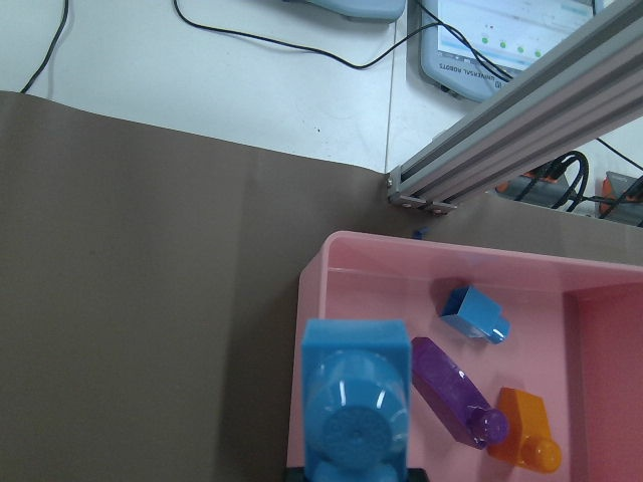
Q: If you measured straight from the point at (549,304) to the point at (604,438) with a ruler, what would you get?
A: About 13.4 centimetres.
Q: For the log: distance between the point at (587,362) and the point at (330,421)?
A: Looks like 44.3 centimetres.
Q: Please give distance of the point at (478,409) from the point at (547,272).
A: 13.2 centimetres
Q: Estimate the distance from the camera to the point at (330,421).
A: 12.8 centimetres from the camera.
Q: what is distance of the point at (478,409) to the camera
A: Roughly 39.0 centimetres from the viewpoint.
